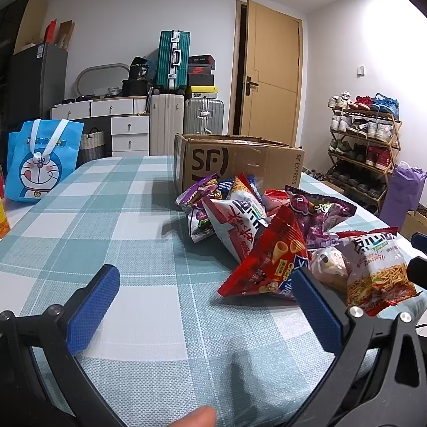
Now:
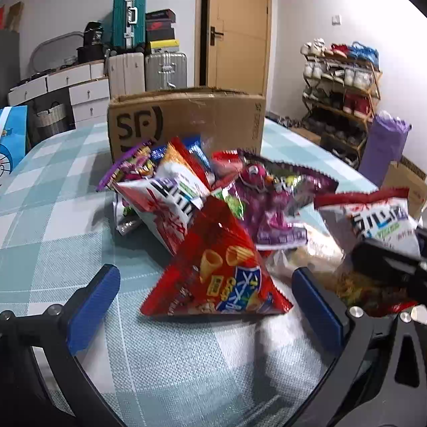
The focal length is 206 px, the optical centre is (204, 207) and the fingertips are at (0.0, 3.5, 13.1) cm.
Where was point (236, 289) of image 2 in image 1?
[293, 272]
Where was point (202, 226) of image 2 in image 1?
[276, 225]
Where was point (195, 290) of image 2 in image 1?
[267, 270]
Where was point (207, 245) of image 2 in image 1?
[279, 238]
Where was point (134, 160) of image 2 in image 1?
[206, 187]
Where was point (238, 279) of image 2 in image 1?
[295, 264]
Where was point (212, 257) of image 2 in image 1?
[282, 246]
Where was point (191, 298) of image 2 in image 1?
[263, 277]
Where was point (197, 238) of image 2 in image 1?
[272, 234]
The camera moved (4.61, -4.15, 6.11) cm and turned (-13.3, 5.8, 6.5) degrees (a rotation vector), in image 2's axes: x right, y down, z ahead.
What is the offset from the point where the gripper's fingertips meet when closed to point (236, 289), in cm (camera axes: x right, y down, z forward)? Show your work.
In image 1: (293, 272)
Lens distortion: large, but it has little effect on this depth
With the camera's turn undone = (293, 272) rotated by (13.3, -5.8, -6.5) degrees = (270, 212)
Disparity in y = 212 - 289 = -77 px
Pixels from centre = 212 - 207 = 5 px
Depth = (focal length · move down - pixels from centre · move ahead) / disparity = (206 · (-4.15) - 5 · 6.11) / (-77) = (-854.9 - 30.55) / (-77) = -885.45 / (-77) = 11.5 cm
Right of the camera ≈ 1.9 cm
Down from the camera ≈ 4.8 cm
From the fingertips = (right, down, depth) - fingertips = (1.9, 4.8, 11.5) - (0.0, 3.5, 13.1) = (1.9, 1.3, -1.6) cm
Is that point where the fingertips would close? yes
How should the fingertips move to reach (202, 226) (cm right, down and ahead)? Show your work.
In image 1: (276, 225)
Lens distortion: small
With the camera's turn undone = (276, 225) rotated by (13.3, -5.8, -6.5) degrees = (253, 170)
Disparity in y = 170 - 226 = -56 px
Pixels from centre = 170 - 207 = -37 px
Depth = (focal length · move down - pixels from centre · move ahead) / disparity = (206 · (-4.15) - (-37) · 6.11) / (-56) = (-854.9 - (-226.07)) / (-56) = -628.83 / (-56) = 11.2 cm
Right of the camera = (x - centre x) · depth / focal length = (202 - 204) · 11.2 / 206 = -0.1 cm
Down from the camera = (y - centre y) · depth / focal length = (226 - 207) · 11.2 / 206 = 1.0 cm
From the fingertips = (right, down, depth) - fingertips = (-0.1, 1.0, 11.2) - (0.0, 3.5, 13.1) = (-0.1, -2.5, -1.9) cm
Is that point where the fingertips would close? no
